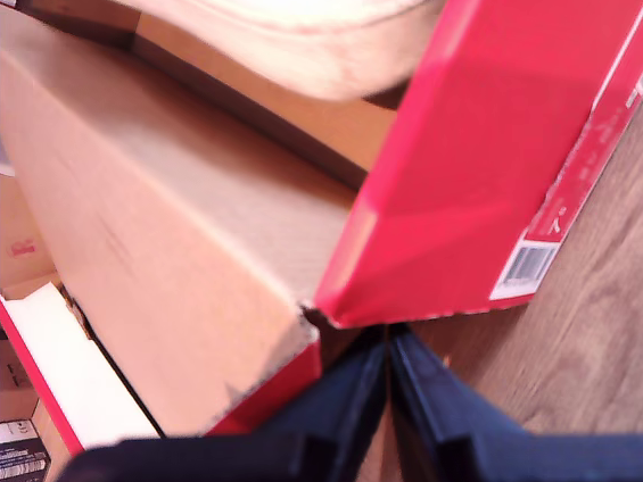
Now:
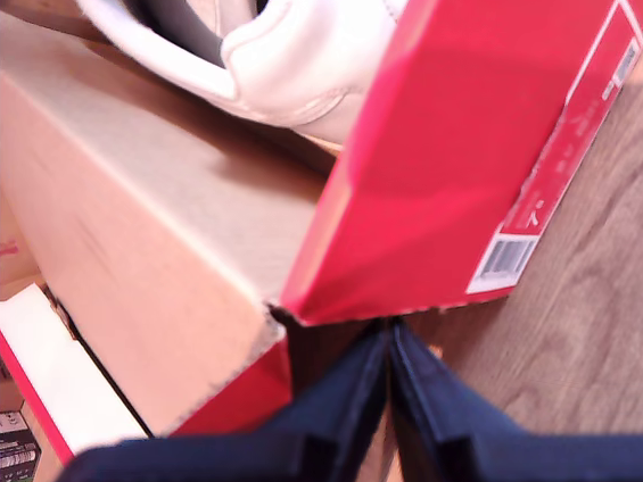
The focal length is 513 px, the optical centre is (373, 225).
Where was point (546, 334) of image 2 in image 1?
[563, 353]
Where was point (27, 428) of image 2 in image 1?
[37, 436]
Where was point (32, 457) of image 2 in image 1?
[42, 466]
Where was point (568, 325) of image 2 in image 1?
[585, 344]
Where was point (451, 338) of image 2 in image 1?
[465, 354]
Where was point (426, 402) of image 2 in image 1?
on the gripper
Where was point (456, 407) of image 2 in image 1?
on the gripper
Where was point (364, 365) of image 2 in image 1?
on the gripper
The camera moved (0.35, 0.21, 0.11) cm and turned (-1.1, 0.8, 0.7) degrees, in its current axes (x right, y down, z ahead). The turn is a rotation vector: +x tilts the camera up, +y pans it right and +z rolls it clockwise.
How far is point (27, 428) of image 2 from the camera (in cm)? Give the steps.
In image 1: (37, 436)
Lens distortion: small
Corrected for the turn = (37, 436) rotated by (1.1, -0.8, -0.7) degrees = (32, 431)
Disparity in x = 32 - 27 = 5 px, too small to triangulate
Depth ≈ 40.0 cm
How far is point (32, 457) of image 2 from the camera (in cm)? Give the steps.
In image 1: (42, 466)
Lens distortion: small
Corrected for the turn = (42, 466) rotated by (1.1, -0.8, -0.7) degrees = (38, 460)
Disparity in x = 38 - 32 = 6 px, too small to triangulate
Depth ≈ 38.2 cm
